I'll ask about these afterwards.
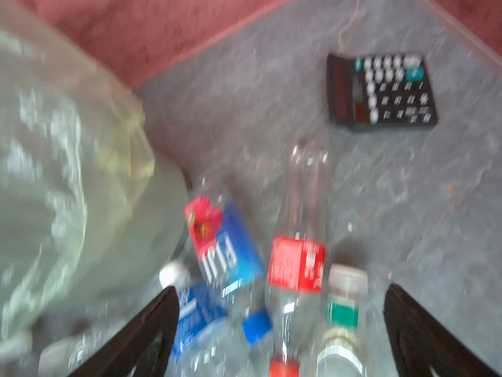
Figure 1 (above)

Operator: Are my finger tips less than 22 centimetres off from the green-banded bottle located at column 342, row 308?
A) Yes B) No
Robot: A
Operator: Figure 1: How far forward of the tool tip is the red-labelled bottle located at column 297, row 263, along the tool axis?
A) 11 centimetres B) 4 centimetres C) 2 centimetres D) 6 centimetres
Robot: A
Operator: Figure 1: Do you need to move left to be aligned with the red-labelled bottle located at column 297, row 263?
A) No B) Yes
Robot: A
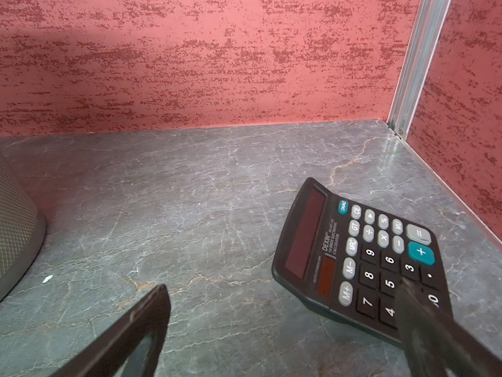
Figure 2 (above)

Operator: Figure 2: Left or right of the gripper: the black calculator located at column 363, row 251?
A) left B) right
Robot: B
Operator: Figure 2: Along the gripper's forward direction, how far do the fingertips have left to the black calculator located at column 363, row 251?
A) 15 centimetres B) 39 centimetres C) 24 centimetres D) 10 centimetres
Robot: D
